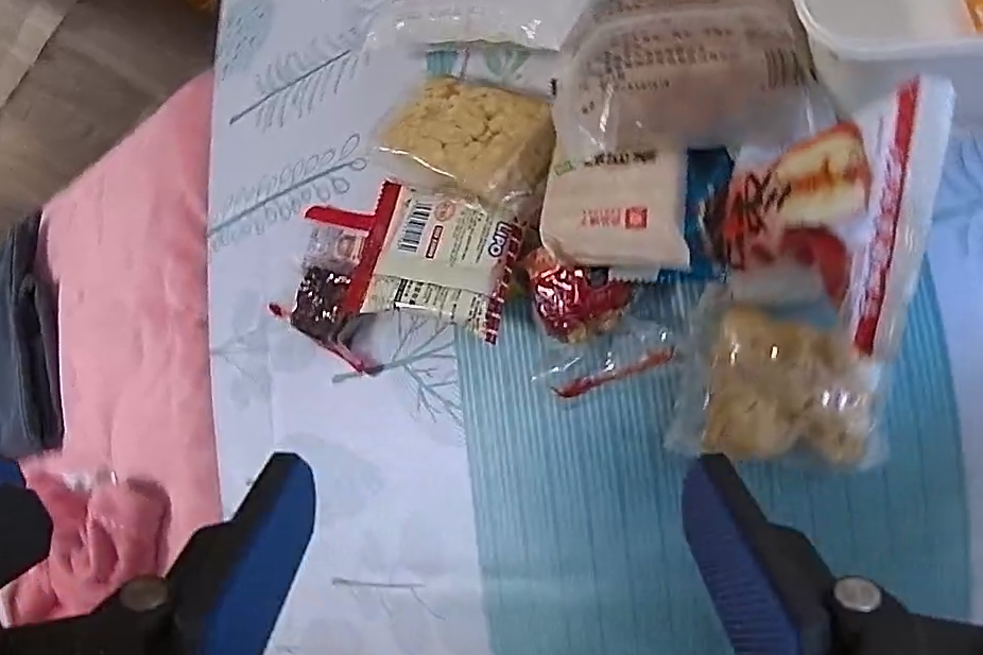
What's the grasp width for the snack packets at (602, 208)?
about 6 cm

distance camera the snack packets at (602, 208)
about 27 cm

